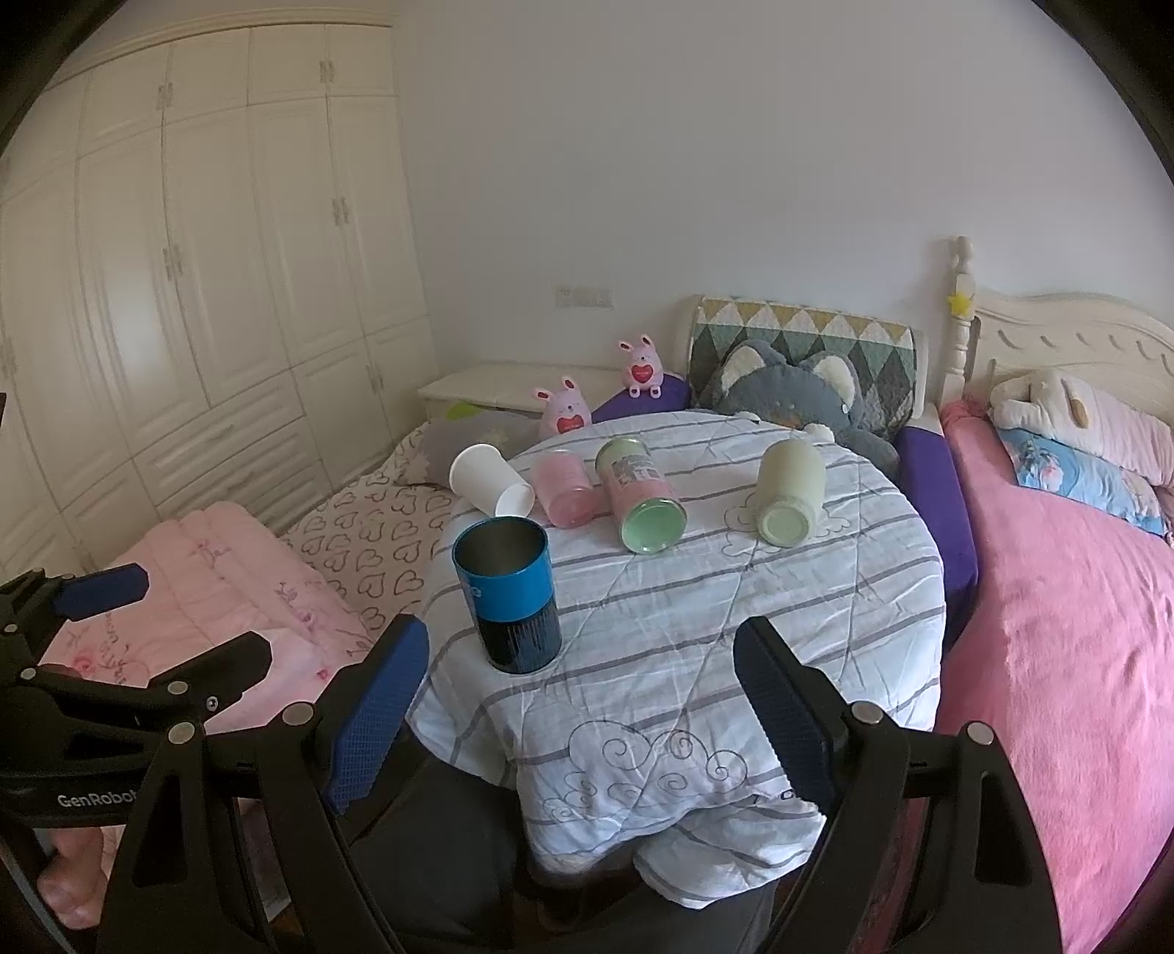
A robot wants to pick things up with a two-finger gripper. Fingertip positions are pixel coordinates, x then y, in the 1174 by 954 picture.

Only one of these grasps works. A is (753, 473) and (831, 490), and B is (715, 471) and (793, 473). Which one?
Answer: A

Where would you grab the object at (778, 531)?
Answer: [[751, 482], [831, 493]]

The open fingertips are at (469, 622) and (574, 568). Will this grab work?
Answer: Yes

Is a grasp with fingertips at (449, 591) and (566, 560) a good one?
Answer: Yes

